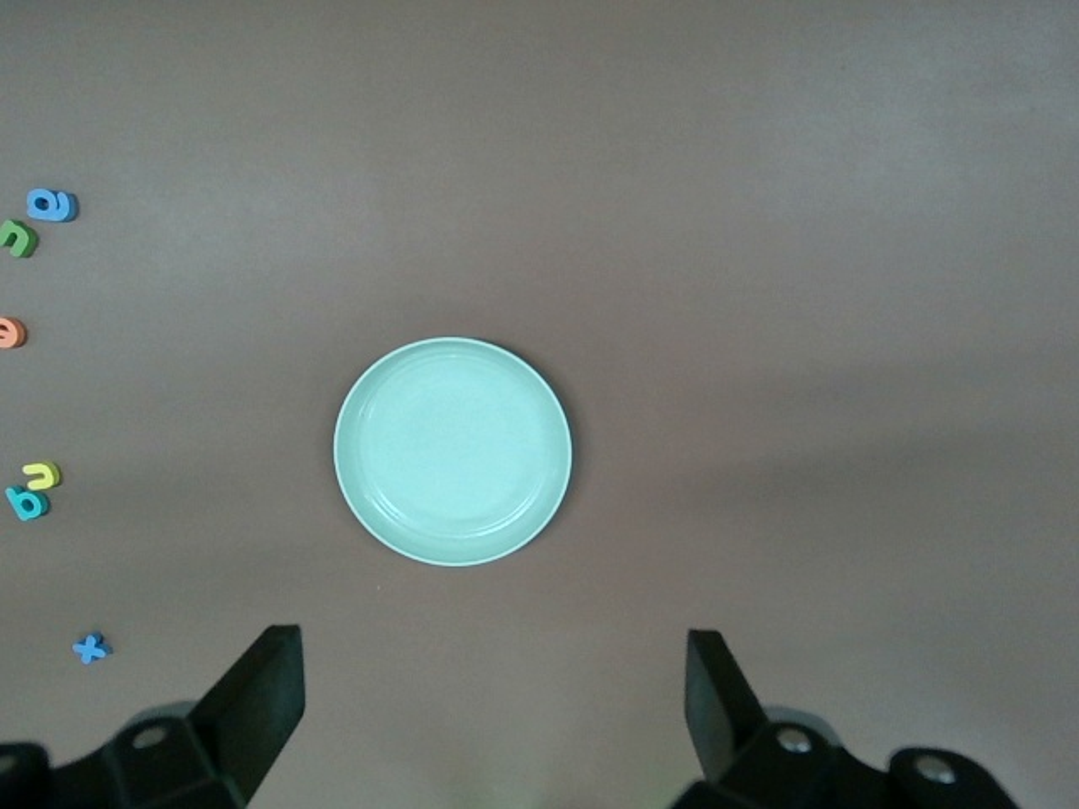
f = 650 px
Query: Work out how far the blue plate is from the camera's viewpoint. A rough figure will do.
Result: 564 millimetres, roughly.
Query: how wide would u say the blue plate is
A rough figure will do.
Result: 199 millimetres, roughly.
